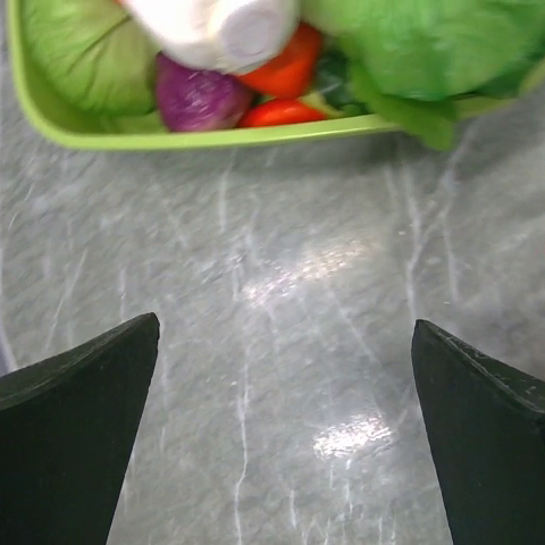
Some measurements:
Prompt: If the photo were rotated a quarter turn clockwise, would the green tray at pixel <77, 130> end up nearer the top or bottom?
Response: top

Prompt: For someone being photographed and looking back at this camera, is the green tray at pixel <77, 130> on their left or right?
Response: right

